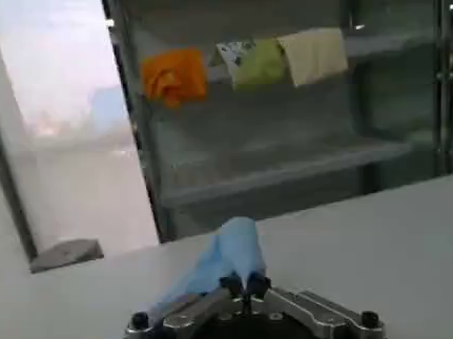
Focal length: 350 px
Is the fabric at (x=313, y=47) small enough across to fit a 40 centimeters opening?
yep
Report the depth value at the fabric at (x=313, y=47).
About 42.5 inches.
